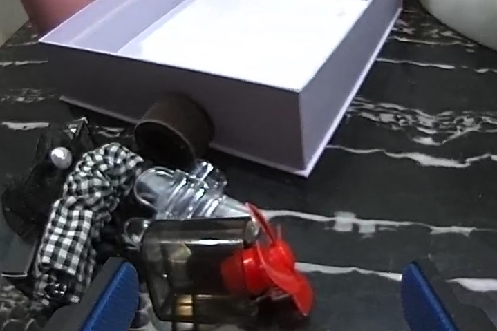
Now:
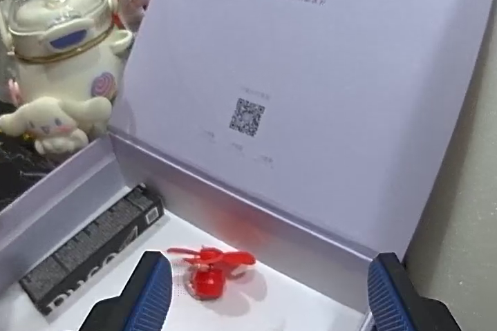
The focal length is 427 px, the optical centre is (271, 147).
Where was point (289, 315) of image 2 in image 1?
[344, 9]
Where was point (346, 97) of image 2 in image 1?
out of view
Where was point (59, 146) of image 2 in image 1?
out of view
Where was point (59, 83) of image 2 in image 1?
out of view
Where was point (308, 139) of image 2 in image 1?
out of view
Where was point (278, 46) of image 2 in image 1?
out of view
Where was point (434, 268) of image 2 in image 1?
out of view
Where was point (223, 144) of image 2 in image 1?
out of view
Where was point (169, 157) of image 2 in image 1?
out of view
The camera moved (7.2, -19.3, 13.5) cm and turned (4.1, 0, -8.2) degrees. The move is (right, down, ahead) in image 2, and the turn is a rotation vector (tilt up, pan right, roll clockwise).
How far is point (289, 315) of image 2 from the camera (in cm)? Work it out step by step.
Same point in image 1: (344, 9)
Lens distortion: too large to triangulate
Depth ≈ 24.7 cm
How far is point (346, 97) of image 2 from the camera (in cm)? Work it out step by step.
Same point in image 1: out of view, so can't triangulate
Depth ≈ 22.4 cm
